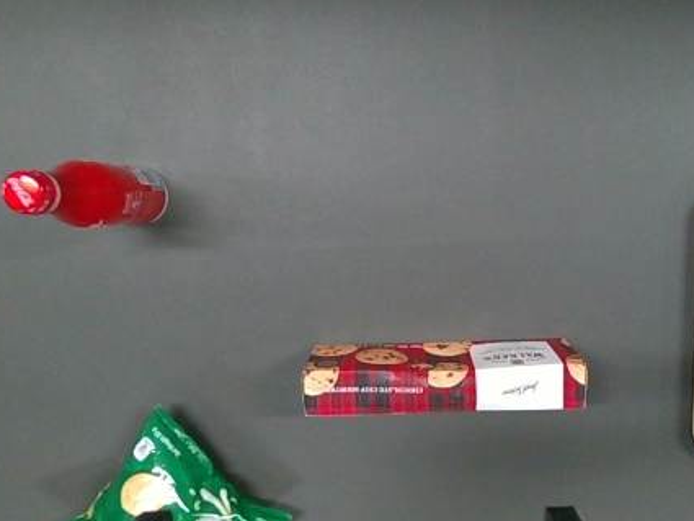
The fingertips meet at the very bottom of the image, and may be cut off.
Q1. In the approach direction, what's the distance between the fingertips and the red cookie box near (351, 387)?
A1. About 0.351 meters.

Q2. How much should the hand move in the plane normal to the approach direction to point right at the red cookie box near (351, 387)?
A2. Left: 0.027 meters, down: 0.073 meters.

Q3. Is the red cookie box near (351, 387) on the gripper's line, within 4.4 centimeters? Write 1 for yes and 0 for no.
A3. 0

